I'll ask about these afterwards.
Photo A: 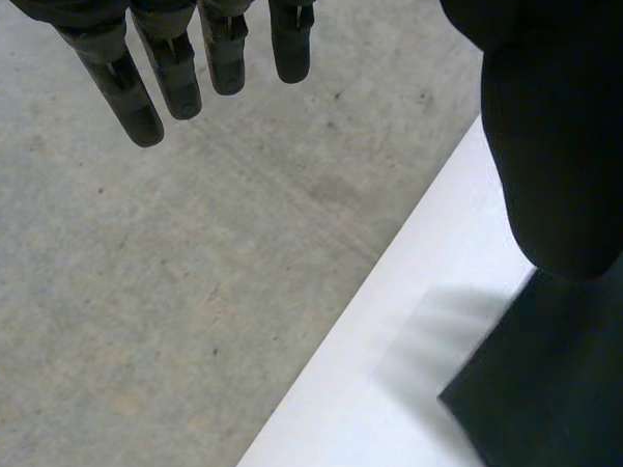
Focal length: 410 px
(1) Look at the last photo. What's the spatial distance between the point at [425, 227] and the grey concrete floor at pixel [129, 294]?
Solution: Roughly 14 inches
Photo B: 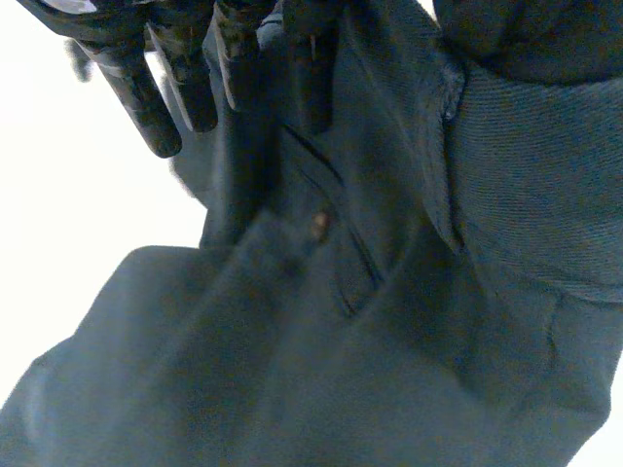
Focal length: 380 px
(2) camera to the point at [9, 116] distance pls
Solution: Roughly 23 inches
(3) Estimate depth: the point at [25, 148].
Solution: Roughly 24 inches
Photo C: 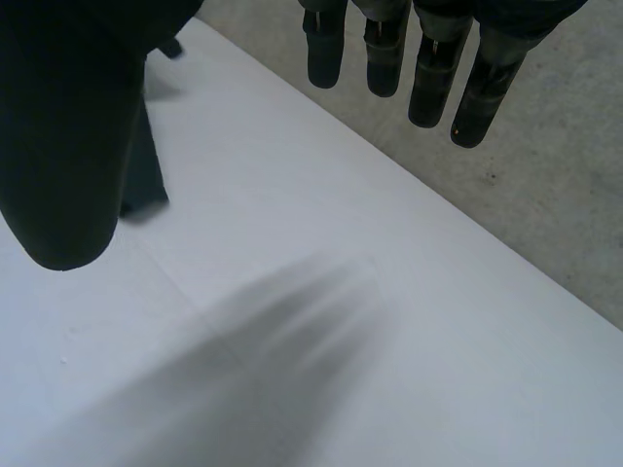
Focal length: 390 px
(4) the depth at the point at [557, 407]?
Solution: Roughly 14 inches
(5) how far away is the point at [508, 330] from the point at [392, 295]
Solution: Roughly 6 inches
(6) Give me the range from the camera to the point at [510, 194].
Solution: Roughly 24 inches
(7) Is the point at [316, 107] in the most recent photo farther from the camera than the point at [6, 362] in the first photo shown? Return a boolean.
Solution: True
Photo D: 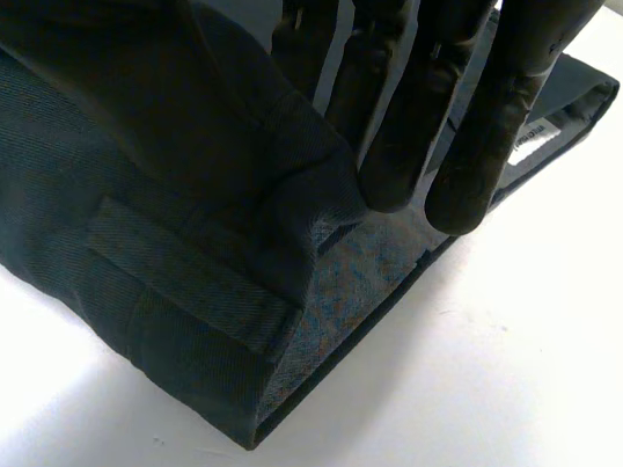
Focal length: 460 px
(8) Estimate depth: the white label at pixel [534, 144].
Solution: Roughly 10 inches
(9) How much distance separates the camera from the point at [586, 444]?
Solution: Roughly 6 inches
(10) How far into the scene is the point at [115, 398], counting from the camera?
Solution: Roughly 5 inches
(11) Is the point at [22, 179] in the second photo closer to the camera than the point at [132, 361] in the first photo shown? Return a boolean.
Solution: False
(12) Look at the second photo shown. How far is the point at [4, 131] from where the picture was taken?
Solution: Roughly 23 inches
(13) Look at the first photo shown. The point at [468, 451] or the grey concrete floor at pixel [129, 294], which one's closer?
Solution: The point at [468, 451]
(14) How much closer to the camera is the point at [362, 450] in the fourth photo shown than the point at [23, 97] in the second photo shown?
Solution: 19 inches
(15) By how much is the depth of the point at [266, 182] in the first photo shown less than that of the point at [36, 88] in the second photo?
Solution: 5 inches
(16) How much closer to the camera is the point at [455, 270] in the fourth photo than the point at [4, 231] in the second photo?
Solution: 17 inches
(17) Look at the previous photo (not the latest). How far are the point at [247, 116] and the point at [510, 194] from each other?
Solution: Roughly 17 inches
